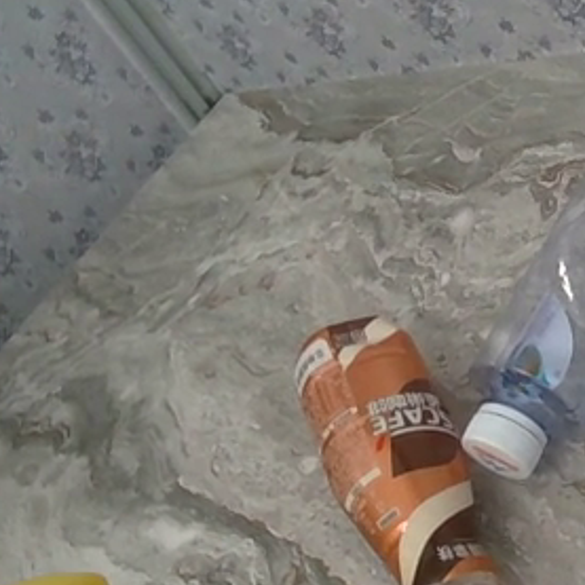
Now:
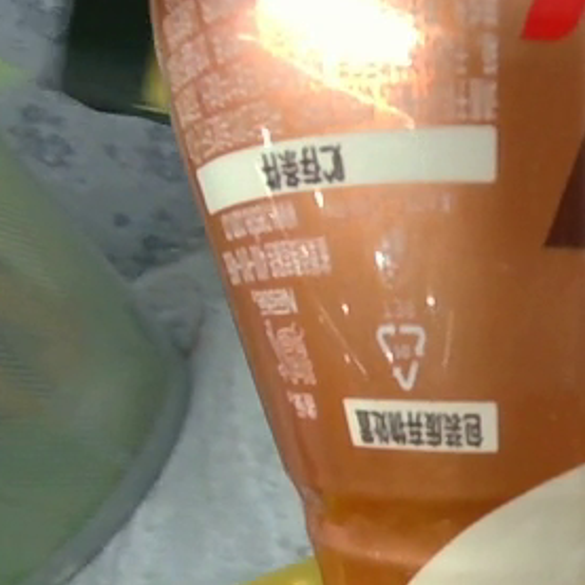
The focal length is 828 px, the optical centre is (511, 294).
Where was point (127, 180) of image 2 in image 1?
out of view
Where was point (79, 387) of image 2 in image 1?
out of view
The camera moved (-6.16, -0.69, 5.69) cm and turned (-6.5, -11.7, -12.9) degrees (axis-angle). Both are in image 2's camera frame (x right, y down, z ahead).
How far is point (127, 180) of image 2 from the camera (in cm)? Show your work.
Match in image 1: out of view, so can't triangulate
Estimated depth ≈ 62.9 cm
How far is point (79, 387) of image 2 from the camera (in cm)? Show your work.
Match in image 1: out of view, so can't triangulate
Estimated depth ≈ 41.3 cm
